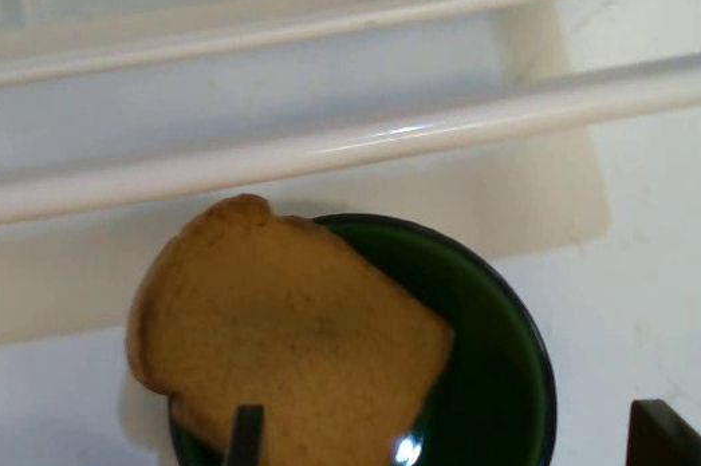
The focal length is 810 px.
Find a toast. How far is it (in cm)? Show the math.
Location: (259, 309)
Edges: (152, 263), (411, 426)
Apparent size = √((411 − 152)² + (426 − 263)²) = 306 px
Real size ≈ 12.8 cm
Depth = focal length × real size / apparent size = 810 × 12.8 / 306 = 33.9 cm
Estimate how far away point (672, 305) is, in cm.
39.2
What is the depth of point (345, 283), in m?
0.340
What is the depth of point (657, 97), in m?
0.275
